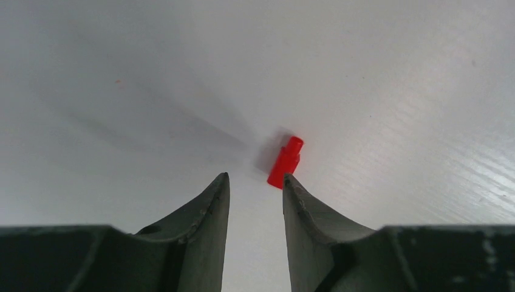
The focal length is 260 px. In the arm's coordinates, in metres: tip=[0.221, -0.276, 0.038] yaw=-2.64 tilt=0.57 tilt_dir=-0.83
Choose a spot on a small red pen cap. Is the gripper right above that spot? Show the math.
Small red pen cap: at (288, 158)
Going straight down, the gripper lands at: (262, 161)
Gap right in the image ≈ 0.017 m
Gap up in the image ≈ 0.006 m
Image right, in the arm's axes = (cos(yaw), sin(yaw)) = (cos(-2.64), sin(-2.64)) = (-0.877, -0.481)
Image up, in the arm's axes = (-sin(yaw), cos(yaw)) = (0.481, -0.877)
Move = gap right × image right + gap up × image up = 0.017 × (-0.877, -0.481) + 0.006 × (0.481, -0.877) = (-0.012, -0.013) m
Goal = tip + move = (0.221, -0.276) + (-0.012, -0.013) = (0.209, -0.289) m
Length of the move = √((-0.012)² + (-0.013)²) = 0.018 m
Lined up (within 0.02 m)? 0.018 < 0.02, so yes
